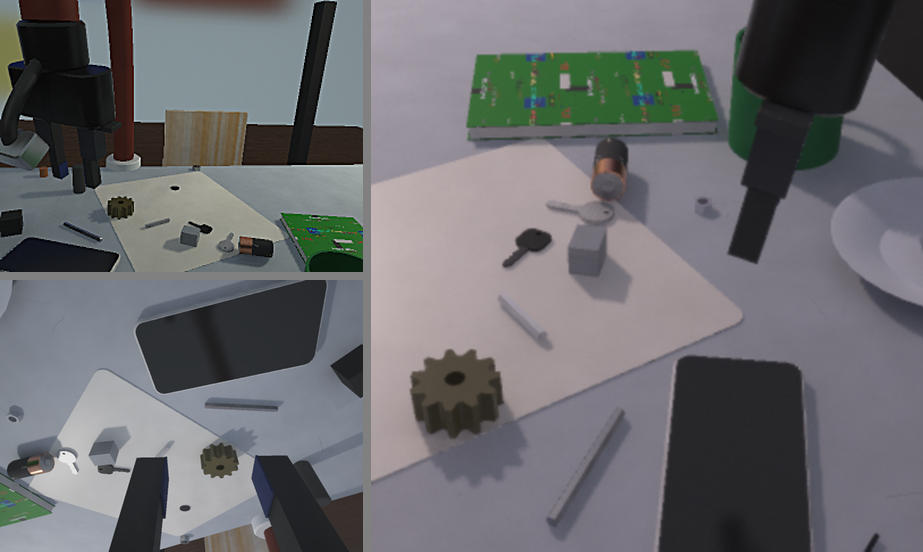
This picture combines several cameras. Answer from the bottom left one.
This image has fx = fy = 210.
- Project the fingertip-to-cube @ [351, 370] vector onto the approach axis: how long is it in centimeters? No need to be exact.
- 12cm
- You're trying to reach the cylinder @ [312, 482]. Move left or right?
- Right
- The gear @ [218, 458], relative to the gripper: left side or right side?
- Right
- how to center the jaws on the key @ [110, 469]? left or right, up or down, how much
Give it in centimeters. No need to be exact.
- Left 12cm, then down 15cm
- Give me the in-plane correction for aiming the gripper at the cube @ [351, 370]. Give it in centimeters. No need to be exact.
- Right 14cm, then up 1cm
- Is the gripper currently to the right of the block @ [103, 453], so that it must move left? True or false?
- True
